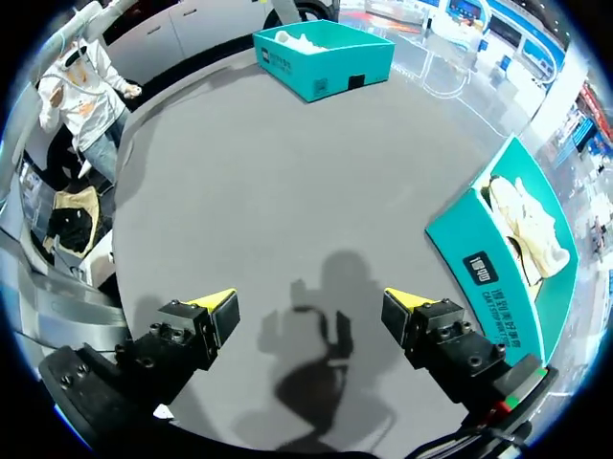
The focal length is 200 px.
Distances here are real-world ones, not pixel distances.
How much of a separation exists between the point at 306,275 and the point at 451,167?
386mm

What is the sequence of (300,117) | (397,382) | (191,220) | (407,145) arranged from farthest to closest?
(300,117) > (407,145) > (191,220) > (397,382)

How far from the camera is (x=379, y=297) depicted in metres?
0.280

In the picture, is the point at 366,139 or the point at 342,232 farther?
the point at 366,139

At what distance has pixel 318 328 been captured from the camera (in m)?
0.267

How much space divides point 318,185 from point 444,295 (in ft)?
0.973

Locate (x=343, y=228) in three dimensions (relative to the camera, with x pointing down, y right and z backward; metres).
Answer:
(0.013, 0.052, -0.325)

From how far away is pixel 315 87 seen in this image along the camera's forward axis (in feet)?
1.366

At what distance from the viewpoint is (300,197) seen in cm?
35.0

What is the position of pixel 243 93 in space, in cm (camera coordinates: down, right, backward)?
(-37.8, -20.0, -49.6)

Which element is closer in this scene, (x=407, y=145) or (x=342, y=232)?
(x=342, y=232)

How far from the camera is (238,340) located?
10.23 inches

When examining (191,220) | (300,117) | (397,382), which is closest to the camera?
(397,382)

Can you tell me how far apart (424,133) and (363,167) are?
0.697 feet

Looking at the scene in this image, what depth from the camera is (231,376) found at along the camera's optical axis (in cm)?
23.4

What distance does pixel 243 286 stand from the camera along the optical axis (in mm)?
294

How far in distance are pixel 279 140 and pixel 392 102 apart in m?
0.326

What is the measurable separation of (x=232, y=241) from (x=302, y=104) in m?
0.367

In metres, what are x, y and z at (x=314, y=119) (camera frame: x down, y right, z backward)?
(-0.233, 0.008, -0.428)

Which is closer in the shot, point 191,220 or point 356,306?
point 356,306

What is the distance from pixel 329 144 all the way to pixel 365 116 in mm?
136

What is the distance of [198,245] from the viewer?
322 millimetres

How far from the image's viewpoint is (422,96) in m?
0.473
